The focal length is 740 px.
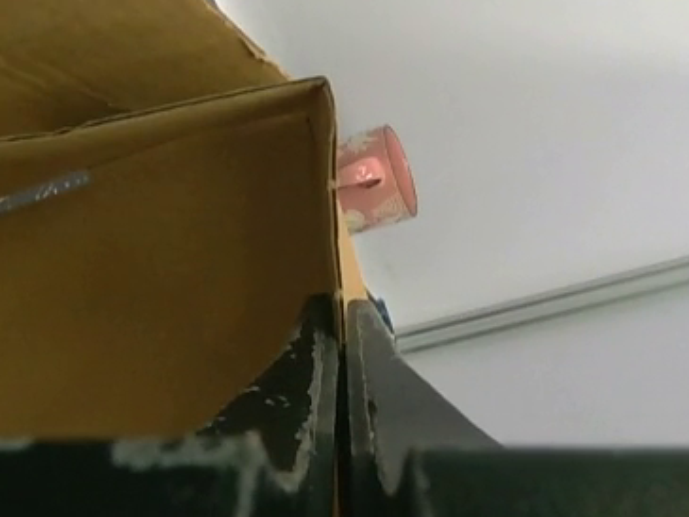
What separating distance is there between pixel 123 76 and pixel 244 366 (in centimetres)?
6.9

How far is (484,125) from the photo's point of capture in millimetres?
757

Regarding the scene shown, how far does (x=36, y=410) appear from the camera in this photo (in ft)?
0.597

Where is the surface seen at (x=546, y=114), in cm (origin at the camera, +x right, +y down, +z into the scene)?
(20.6, -14.7, 74.4)

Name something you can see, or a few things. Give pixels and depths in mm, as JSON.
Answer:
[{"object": "box", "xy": [19, 221], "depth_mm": 181}]

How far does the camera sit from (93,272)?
7.00 inches

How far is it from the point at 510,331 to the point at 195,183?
2.538ft

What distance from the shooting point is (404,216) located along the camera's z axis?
642 mm

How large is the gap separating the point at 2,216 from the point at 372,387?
12.7 centimetres

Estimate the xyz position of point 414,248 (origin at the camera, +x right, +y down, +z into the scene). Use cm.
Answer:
(8.2, -1.3, 86.6)

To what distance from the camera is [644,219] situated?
0.821 meters

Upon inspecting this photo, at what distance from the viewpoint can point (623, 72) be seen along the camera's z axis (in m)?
0.710

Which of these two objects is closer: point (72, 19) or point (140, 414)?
point (72, 19)

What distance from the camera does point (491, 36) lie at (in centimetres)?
69.5

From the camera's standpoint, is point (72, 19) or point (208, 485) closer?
point (208, 485)

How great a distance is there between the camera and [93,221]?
0.579 feet

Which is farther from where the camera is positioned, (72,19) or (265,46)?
(265,46)

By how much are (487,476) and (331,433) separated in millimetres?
48
